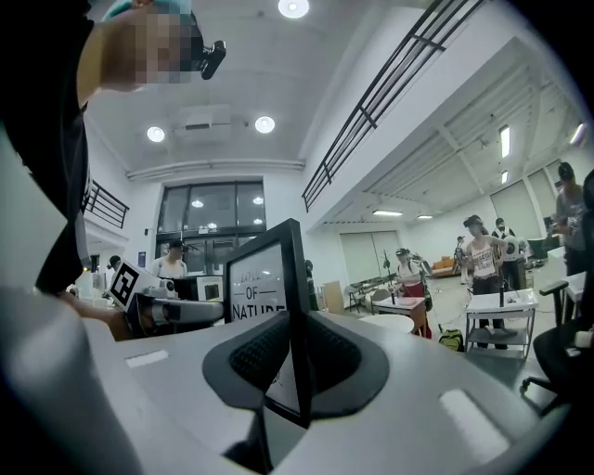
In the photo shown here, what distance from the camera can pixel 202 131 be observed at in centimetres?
280.0

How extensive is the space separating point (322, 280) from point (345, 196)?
262.8 cm

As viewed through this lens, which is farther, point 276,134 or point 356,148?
point 276,134

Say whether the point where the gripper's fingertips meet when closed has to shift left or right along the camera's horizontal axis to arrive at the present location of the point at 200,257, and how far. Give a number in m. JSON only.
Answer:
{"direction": "left", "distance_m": 2.764}

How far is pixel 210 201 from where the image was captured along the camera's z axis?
4.025 meters

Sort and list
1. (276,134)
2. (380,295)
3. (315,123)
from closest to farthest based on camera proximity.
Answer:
1. (380,295)
2. (315,123)
3. (276,134)

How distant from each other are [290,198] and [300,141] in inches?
77.19

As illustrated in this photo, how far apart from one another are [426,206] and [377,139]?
421.6cm

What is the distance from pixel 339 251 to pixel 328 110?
4171 mm

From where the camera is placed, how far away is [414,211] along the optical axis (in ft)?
14.278

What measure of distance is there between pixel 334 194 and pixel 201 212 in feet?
12.823

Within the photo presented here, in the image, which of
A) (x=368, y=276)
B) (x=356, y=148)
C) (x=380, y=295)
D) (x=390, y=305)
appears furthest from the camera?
(x=368, y=276)

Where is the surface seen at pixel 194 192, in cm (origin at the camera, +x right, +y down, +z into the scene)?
(-341.8, -160.4, 393.8)

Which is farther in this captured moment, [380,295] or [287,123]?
[287,123]

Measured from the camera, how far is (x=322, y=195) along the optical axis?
315.4 centimetres

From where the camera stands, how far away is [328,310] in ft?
12.720

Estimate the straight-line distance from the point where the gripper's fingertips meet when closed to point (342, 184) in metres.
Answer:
2.713

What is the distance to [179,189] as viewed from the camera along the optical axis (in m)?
3.808

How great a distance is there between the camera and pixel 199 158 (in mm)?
3514

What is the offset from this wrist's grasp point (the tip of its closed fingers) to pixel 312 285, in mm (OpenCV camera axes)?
(324, 883, 2744)

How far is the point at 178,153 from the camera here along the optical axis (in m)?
3.249

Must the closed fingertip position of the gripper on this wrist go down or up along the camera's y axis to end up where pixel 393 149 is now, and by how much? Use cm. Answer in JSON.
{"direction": "up", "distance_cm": 118.2}

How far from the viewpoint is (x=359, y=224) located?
518.1 centimetres

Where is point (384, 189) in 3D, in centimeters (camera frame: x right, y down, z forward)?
(200.1, -116.4, 280.6)

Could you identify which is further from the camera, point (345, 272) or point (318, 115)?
point (345, 272)

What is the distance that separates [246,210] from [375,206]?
3.917 m

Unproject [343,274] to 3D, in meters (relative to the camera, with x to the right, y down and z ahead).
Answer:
(1.537, 1.106, 4.426)
